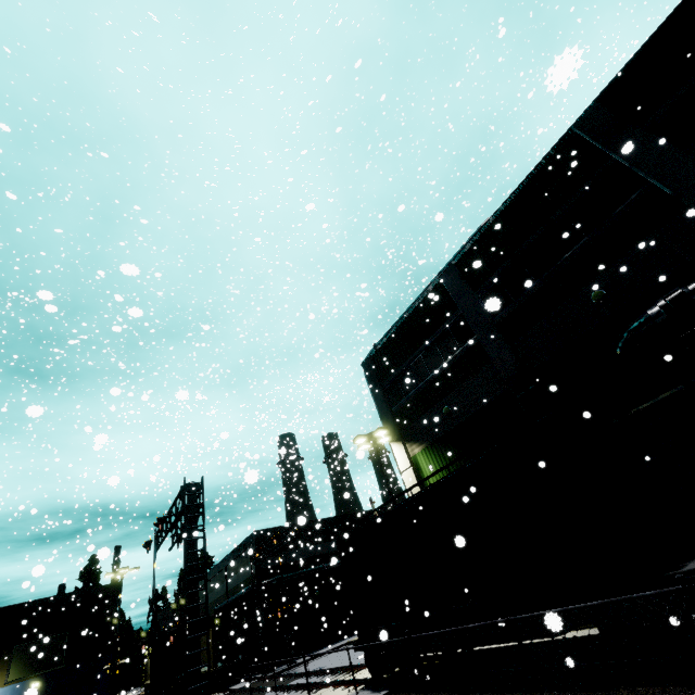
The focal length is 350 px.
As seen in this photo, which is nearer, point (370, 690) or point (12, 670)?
point (370, 690)

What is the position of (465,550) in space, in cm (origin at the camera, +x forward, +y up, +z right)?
(1001, -583, 339)

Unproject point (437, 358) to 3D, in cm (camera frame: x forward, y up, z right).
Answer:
(1853, -61, 478)

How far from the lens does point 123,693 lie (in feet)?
20.9

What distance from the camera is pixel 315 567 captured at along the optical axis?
35250mm

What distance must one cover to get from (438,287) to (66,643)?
45201 mm

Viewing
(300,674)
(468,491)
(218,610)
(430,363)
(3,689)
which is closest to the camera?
(468,491)

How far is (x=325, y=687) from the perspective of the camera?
1568cm

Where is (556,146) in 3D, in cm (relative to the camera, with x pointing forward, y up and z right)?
(1425, 826, 857)

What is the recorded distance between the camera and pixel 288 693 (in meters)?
17.0

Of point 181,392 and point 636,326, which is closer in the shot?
point 181,392

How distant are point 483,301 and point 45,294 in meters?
16.1

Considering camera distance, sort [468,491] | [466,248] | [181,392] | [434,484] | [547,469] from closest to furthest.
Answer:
[181,392]
[547,469]
[468,491]
[434,484]
[466,248]

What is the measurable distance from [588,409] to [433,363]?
9233 millimetres

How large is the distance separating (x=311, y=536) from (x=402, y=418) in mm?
25773

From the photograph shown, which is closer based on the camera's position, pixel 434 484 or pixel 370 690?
pixel 434 484

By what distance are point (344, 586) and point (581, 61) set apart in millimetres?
44167

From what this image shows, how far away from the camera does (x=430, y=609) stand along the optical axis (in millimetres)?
10750

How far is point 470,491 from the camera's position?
10.1 meters

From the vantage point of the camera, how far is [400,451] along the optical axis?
64.0 ft

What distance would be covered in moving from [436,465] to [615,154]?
14770 mm

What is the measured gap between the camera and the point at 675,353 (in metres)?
10.6

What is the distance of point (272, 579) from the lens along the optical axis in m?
32.6
